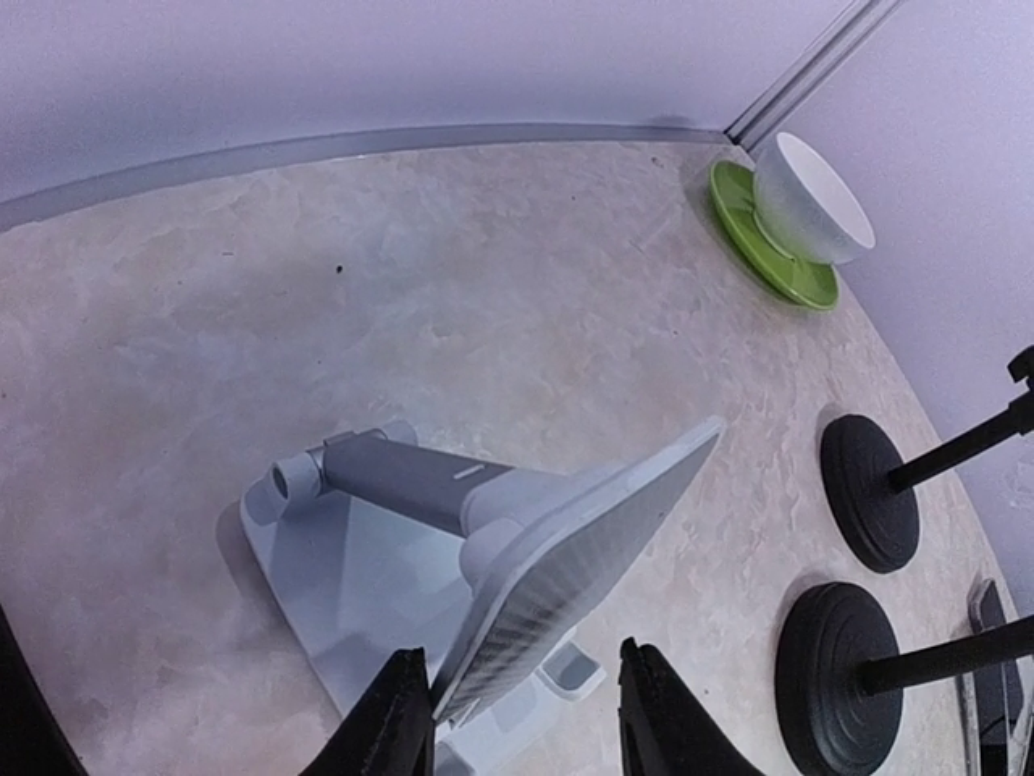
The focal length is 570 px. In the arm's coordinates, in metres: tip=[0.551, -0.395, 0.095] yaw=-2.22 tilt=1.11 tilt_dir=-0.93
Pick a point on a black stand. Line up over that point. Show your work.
Black stand: at (866, 477)
Going straight down, the gripper lands at: (516, 673)
Error right in the picture ≈ 0.281 m
Error up in the picture ≈ 0.110 m
Picture right, in the arm's axes = (cos(yaw), sin(yaw)) = (cos(-2.22), sin(-2.22)) = (-0.605, -0.797)
Picture up, in the arm's axes = (-sin(yaw), cos(yaw)) = (0.797, -0.605)
Move = error right * picture right + error up * picture up = 0.281 * (-0.605, -0.797) + 0.110 * (0.797, -0.605) = (-0.082, -0.291) m
New position = tip + move = (0.551, -0.395) + (-0.082, -0.291) = (0.469, -0.686) m
Length of the move = sqrt((-0.082)^2 + (-0.291)^2) = 0.302 m
Lined up to begin with (within 0.02 m)? 0.302 >= 0.02, so no
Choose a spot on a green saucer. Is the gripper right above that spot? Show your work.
Green saucer: at (802, 282)
Going straight down, the gripper lands at: (516, 673)
Error right in the picture ≈ 0.282 m
Error up in the picture ≈ 0.274 m
Picture right, in the arm's axes = (cos(yaw), sin(yaw)) = (cos(-2.22), sin(-2.22)) = (-0.605, -0.797)
Picture up, in the arm's axes = (-sin(yaw), cos(yaw)) = (0.797, -0.605)
Move = error right * picture right + error up * picture up = 0.282 * (-0.605, -0.797) + 0.274 * (0.797, -0.605) = (0.048, -0.391) m
New position = tip + move = (0.551, -0.395) + (0.048, -0.391) = (0.599, -0.786) m
Length of the move = sqrt(0.048^2 + (-0.391)^2) = 0.394 m
Lined up (within 0.02 m)? 0.394 >= 0.02, so no
